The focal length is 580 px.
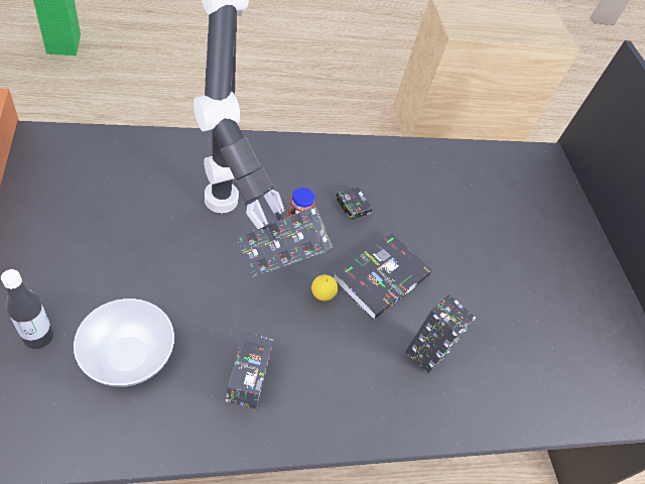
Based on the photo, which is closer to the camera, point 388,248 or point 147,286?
point 147,286

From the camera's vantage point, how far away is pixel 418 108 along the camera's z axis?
261.1cm

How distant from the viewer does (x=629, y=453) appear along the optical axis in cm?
160.8

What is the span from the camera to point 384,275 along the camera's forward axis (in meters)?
1.453

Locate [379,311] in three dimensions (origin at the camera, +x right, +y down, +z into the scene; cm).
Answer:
(13.6, 16.5, 138.9)

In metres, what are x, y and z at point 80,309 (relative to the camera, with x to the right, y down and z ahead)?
(-0.536, 0.148, 1.288)

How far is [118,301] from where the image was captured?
48.95 inches

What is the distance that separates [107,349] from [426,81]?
182.1 centimetres

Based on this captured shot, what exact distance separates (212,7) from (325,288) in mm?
649

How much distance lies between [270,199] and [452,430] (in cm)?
63.4

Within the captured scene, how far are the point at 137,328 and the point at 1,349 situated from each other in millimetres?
271

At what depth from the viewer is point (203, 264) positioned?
141.1cm

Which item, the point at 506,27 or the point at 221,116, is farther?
the point at 506,27

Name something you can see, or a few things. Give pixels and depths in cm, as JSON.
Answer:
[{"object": "box", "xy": [354, 203], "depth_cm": 158.0}, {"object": "book", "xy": [382, 275], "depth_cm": 145.2}]

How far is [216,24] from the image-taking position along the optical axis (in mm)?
1093

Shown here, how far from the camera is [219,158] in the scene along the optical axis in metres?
1.382

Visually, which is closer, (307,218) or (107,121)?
(307,218)

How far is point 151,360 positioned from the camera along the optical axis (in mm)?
1238
